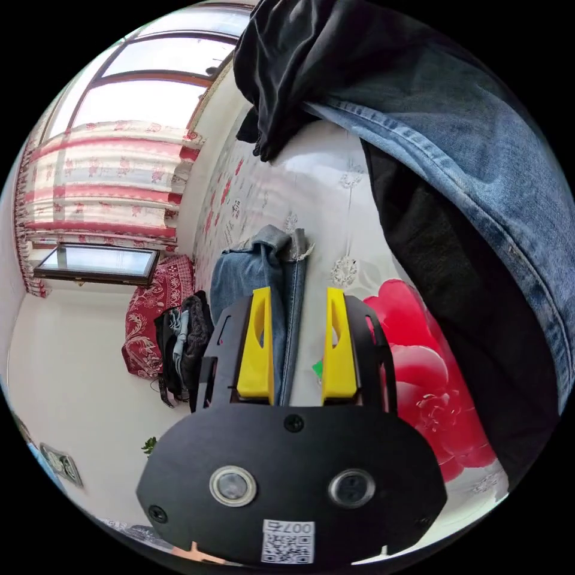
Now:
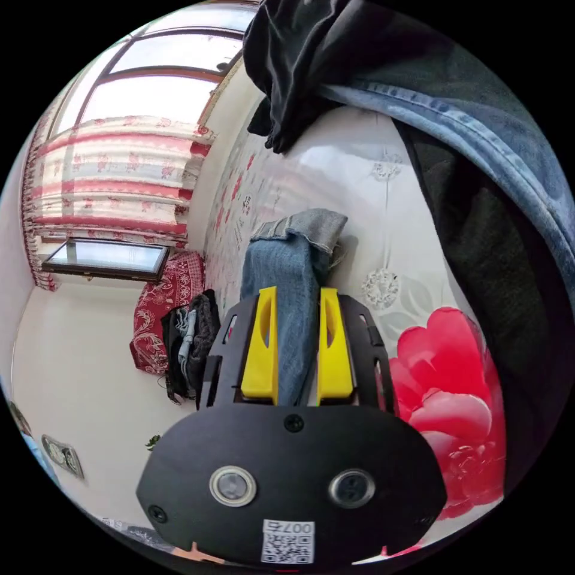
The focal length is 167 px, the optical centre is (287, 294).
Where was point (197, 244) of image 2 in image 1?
[186, 247]
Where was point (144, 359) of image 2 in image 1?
[136, 363]
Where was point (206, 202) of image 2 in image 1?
[195, 205]
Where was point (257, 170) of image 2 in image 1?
[246, 175]
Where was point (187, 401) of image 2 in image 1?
[180, 403]
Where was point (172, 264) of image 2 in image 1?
[162, 268]
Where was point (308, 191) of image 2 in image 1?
[290, 197]
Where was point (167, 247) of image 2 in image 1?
[157, 251]
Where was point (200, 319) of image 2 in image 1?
[193, 319]
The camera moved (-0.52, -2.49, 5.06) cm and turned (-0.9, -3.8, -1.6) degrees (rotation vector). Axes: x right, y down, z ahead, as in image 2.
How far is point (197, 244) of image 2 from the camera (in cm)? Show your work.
In image 1: (186, 247)
Lens distortion: too large to triangulate
Estimated depth ≈ 183.8 cm
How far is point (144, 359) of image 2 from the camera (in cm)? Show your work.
In image 1: (136, 363)
Lens distortion: too large to triangulate
Estimated depth ≈ 122.0 cm
